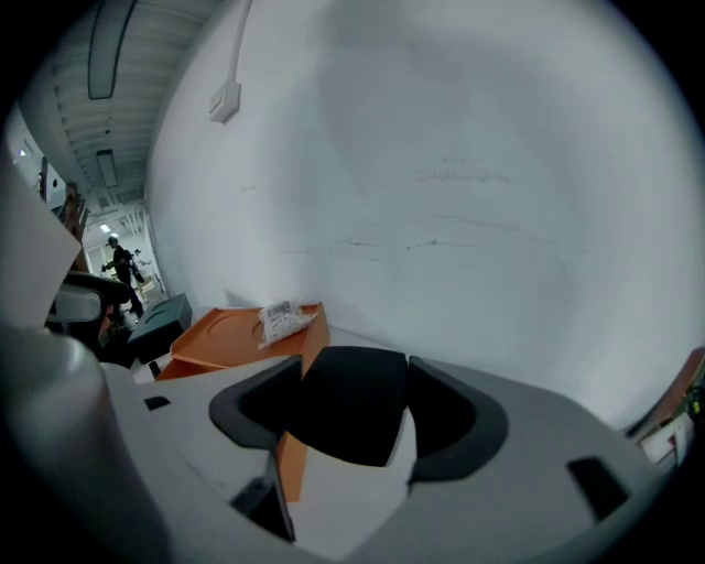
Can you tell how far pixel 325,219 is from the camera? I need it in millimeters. Close to 263mm.
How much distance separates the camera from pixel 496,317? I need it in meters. Maybe 0.193m.
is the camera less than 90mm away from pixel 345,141 no
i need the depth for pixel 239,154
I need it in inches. The camera is 11.5in from pixel 239,154.
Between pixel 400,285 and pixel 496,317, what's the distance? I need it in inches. They're about 5.9in apart.
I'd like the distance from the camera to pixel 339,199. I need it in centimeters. Roughly 24.0cm.
